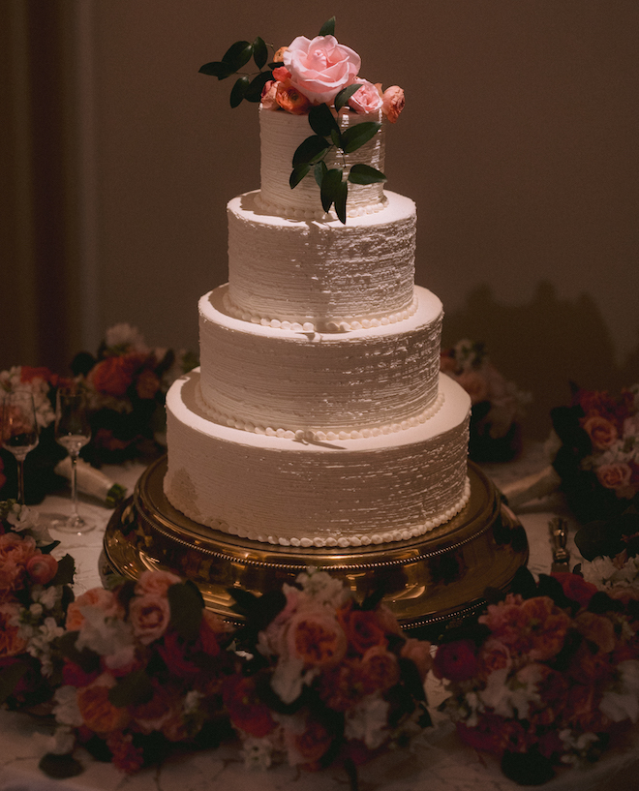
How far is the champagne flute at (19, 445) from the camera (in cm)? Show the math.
Edges: (21, 391), (20, 504)
Actual size ≈ 37.4 cm
Apparent size = √((21 − 20)² + (504 − 391)²) = 113 px
Focal length ≈ 920 px
Distance from the camera = focal length × actual size / apparent size = 920 × 37.4 / 113 = 304.5 cm
